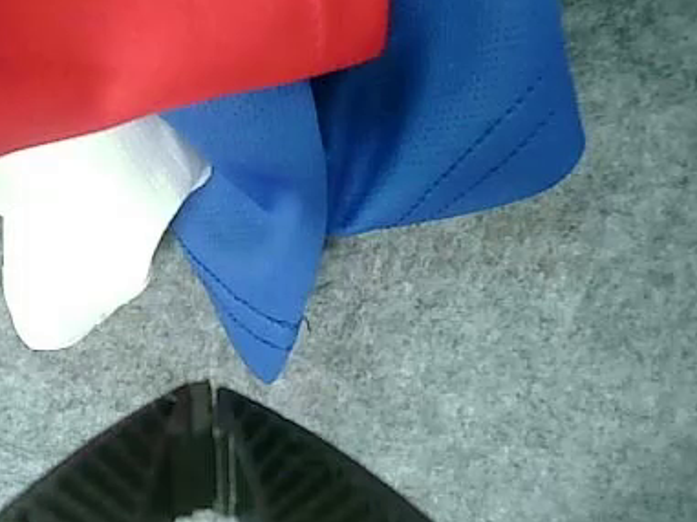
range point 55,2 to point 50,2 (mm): 1
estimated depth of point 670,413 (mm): 232
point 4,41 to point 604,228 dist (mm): 154
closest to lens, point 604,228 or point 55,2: point 55,2
